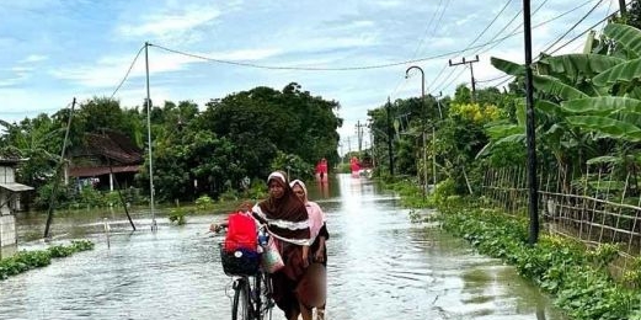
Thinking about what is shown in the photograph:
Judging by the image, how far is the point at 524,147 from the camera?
21053mm

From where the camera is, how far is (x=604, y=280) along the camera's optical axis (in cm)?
1007

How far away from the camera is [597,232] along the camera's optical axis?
49.4 ft

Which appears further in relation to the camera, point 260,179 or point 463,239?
point 260,179

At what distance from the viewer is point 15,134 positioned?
5607 centimetres

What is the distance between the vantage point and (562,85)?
1505 cm

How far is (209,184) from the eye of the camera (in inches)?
2205

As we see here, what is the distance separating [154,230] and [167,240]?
491cm

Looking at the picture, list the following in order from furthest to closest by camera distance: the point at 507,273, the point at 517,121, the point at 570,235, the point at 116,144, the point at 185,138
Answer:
the point at 116,144 > the point at 185,138 > the point at 517,121 > the point at 570,235 > the point at 507,273

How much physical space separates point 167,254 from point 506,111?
10.5 m

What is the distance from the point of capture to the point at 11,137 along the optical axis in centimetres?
5612

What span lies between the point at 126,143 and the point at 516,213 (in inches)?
2192

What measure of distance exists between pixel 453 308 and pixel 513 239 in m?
6.20

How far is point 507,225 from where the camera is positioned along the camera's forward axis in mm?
18911

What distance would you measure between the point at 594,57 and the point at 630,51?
0.92 metres

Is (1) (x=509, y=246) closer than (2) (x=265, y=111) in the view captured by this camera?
Yes

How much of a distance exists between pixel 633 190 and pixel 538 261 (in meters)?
3.50

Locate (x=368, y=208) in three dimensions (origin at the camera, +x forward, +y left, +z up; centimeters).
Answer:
(3510, -204, -208)

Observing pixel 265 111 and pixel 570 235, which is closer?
pixel 570 235

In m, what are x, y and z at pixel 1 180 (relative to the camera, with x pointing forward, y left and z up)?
(25.22, 9.97, -0.64)

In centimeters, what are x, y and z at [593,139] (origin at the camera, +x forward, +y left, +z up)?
(1632, -536, 40)

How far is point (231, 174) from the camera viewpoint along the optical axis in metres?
55.5

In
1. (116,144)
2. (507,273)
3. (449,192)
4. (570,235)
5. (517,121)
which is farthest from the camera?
(116,144)
